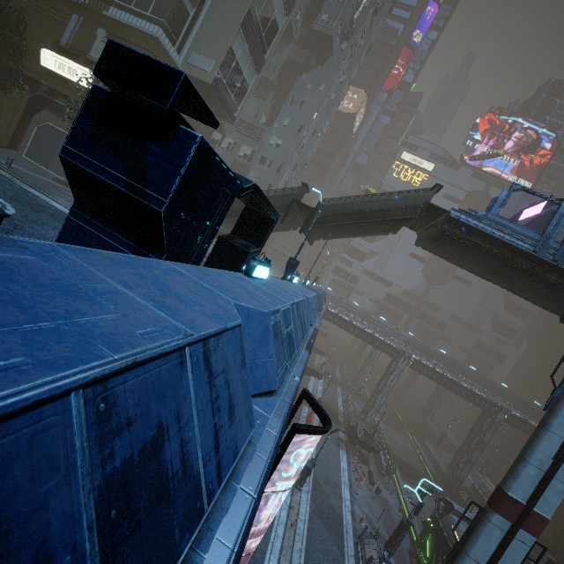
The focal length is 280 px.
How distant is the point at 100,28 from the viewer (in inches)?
813

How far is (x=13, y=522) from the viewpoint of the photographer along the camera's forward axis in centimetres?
66

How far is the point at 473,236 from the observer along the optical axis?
15.0 meters

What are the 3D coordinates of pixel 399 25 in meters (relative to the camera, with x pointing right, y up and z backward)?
(26.19, 56.99, -62.78)

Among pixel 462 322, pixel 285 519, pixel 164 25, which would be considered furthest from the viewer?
pixel 462 322

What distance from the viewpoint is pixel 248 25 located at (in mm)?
23062

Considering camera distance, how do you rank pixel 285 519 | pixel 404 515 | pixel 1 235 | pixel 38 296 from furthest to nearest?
pixel 404 515 > pixel 285 519 > pixel 1 235 > pixel 38 296

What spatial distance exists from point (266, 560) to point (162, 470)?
66.4 ft

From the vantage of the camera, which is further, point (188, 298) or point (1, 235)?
point (188, 298)

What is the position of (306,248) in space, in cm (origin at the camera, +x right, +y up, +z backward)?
(659, 899, -7669)

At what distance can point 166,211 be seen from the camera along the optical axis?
3490 mm

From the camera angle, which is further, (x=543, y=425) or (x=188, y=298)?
(x=543, y=425)

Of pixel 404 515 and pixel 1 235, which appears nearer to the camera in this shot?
pixel 1 235

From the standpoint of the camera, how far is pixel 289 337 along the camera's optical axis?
4645 mm

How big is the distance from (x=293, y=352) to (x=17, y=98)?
1211 inches

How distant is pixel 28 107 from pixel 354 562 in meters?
39.7

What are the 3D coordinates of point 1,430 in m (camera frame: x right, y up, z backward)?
(-0.66, -0.35, -0.66)

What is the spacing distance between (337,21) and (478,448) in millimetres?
57540

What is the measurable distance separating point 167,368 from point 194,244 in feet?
11.2

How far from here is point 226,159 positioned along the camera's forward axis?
1583 inches

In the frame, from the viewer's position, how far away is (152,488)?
112 cm

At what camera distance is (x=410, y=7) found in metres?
63.0

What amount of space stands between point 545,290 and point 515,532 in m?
11.9
